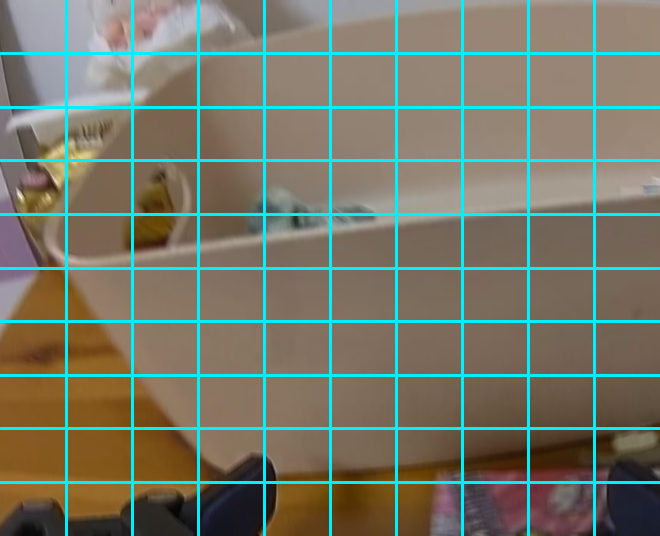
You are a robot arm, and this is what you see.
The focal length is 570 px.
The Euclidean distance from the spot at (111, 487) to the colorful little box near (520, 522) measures 17.9 cm.
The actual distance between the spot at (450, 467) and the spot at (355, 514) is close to 4.1 cm.
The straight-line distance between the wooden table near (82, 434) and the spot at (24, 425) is 4.7 cm.
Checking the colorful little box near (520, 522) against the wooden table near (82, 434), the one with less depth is the colorful little box.
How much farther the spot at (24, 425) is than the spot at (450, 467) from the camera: 7.5 cm.
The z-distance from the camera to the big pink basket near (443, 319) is 14.3 cm.
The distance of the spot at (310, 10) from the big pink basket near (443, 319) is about 45.4 cm.
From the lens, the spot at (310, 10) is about 51.2 cm away.
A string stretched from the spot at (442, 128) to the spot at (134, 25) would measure 27.0 cm.
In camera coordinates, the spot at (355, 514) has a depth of 20.0 cm.
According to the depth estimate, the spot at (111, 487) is 23.5 cm from the camera.
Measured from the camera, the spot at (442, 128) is 32.0 cm away.
